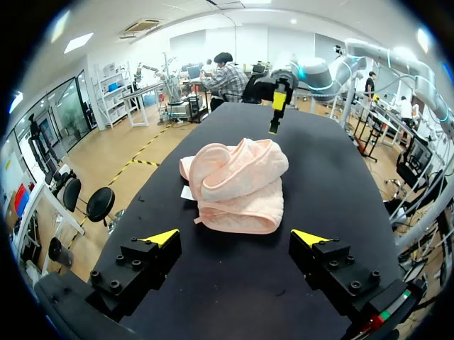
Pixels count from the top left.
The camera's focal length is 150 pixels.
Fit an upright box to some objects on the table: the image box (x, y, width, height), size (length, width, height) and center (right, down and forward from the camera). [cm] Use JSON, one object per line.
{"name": "pink towel", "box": [179, 138, 109, 96], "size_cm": [24.8, 13.7, 11.9], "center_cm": [-1.7, 2.1, 27.5]}

